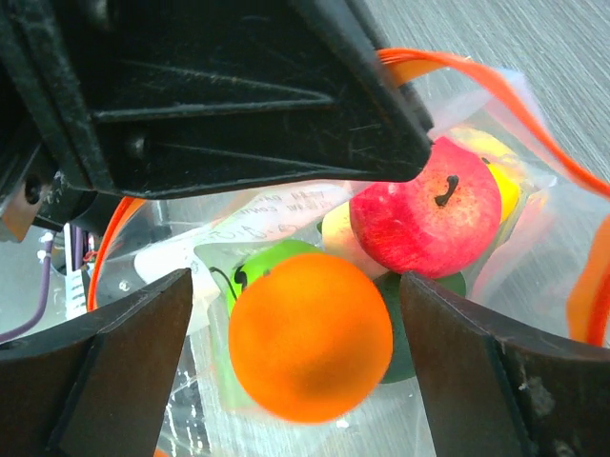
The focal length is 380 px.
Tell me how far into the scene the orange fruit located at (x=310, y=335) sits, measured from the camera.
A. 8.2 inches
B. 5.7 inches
B. 5.7 inches
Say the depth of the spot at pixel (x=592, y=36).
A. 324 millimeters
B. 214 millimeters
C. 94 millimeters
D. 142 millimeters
A. 324 millimeters
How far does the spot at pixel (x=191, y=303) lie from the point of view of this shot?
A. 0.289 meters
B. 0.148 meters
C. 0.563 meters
B. 0.148 meters
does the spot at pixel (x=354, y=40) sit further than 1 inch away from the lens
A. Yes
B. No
A. Yes
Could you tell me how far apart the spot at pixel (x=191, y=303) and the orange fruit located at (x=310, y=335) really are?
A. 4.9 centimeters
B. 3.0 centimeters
A. 4.9 centimeters
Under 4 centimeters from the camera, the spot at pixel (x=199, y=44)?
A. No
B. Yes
A. No
